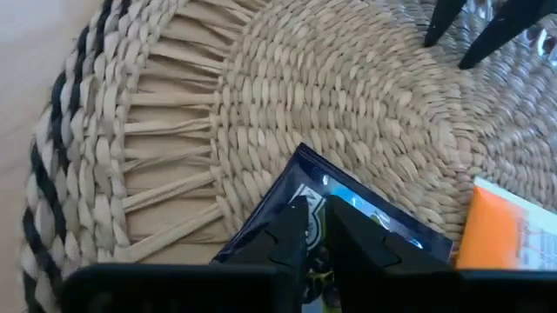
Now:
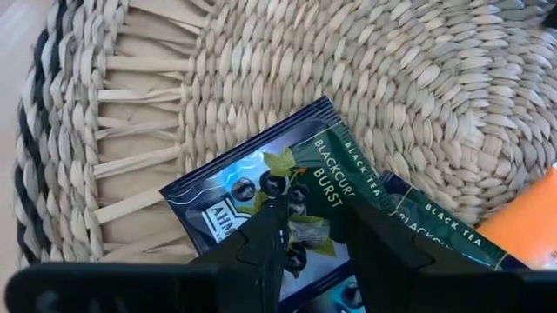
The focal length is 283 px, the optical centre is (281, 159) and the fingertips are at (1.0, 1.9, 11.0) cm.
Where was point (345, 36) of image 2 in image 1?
[339, 73]
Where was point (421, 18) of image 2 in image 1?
[387, 61]
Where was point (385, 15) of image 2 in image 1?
[362, 58]
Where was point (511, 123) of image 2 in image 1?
[469, 127]
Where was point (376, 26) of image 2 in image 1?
[359, 66]
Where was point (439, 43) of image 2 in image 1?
[404, 77]
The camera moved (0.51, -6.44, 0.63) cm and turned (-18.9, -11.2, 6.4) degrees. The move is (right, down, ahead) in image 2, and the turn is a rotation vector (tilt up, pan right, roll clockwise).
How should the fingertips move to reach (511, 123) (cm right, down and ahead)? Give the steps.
Same point in image 1: (469, 127)
Lens distortion: small
With the camera's turn undone = (469, 127) rotated by (18.9, 11.2, -6.4) degrees = (583, -25)
Parallax in y = -25 − 123 = -148 px
Pixels from centre = -25 − 159 = -184 px
Depth = (focal length × move down − pixels from centre × move ahead) / parallax = (283 × (-6.44) − (-184) × 0.63) / (-148) = (-1822.52 − (-115.92)) / (-148) = -1706.6 / (-148) = 11.5 cm
Right of the camera ≈ 9.5 cm
Down from the camera ≈ -1.5 cm
From the fingertips = (right, down, depth) − fingertips = (9.5, -1.5, 11.5) − (1.0, 1.9, 11.0) = (8.5, -3.4, 0.5) cm
Would the fingertips close on that exact spot? no
